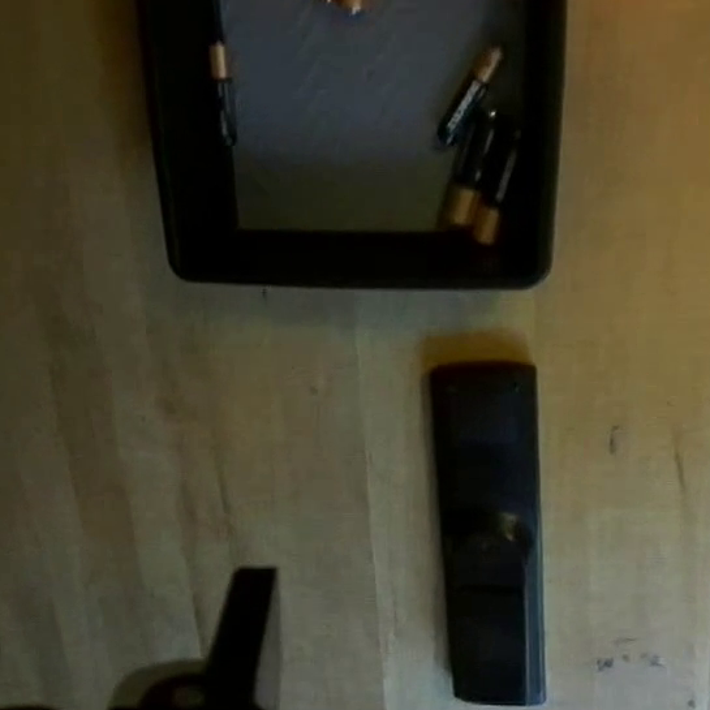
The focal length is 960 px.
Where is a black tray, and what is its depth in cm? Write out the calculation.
Pixel: (356, 261)
Opposite edges: (153, 145), (559, 145)
Apparent size = 559 - 153 = 406 px
Real size ≈ 17.5 cm
Depth = focal length * real size / apparent size = 960 * 17.5 / 406 = 41.4 cm
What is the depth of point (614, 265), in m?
0.431
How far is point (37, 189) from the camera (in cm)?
49.8
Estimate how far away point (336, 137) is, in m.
0.441
